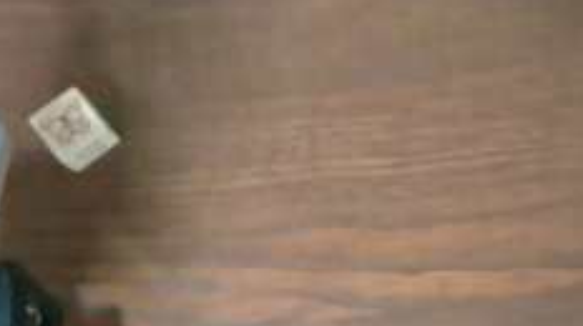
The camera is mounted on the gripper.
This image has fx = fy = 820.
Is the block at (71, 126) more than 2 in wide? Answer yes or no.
No.

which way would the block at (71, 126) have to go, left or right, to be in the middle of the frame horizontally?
right

